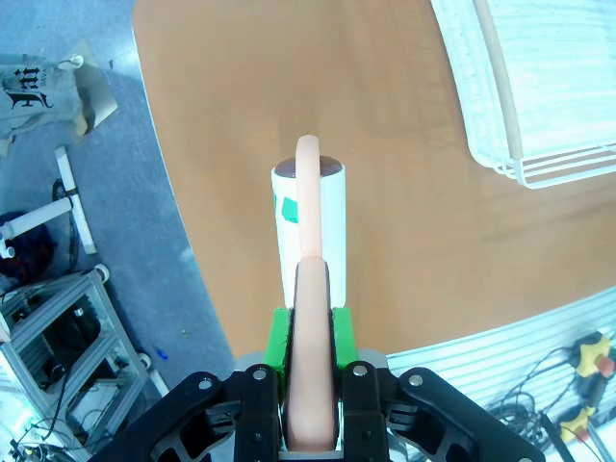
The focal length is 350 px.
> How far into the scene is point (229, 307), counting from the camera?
I'd say 48.0 cm.
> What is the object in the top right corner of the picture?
A white wire rack or basket
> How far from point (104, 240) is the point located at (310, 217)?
Best guess: 150.4 cm.
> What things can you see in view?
A brown tabletop, a white cylinder, a long beige object between the gripper's green fingers, a white wire rack, a bag and a metal frame on the floor.
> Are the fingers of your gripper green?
Yes, they are green.
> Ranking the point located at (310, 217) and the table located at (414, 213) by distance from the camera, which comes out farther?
That's the table.
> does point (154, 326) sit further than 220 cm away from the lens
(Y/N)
N
